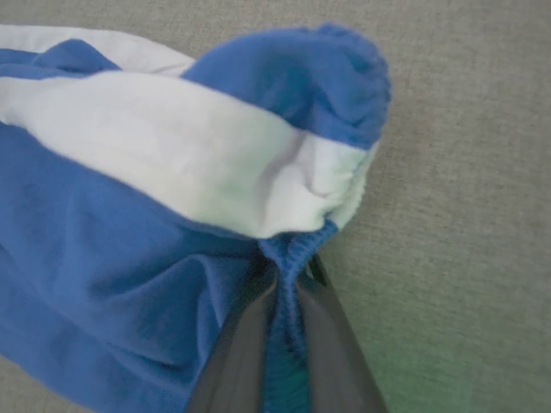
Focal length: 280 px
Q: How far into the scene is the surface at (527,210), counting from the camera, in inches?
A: 3.6 in.
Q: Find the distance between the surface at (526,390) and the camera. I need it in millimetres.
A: 83 mm.
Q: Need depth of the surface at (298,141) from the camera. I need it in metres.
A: 0.078 m.
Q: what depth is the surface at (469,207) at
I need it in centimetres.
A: 9.5 cm.
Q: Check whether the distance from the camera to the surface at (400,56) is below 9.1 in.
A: Yep.
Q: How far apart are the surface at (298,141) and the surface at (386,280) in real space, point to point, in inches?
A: 2.2 in.
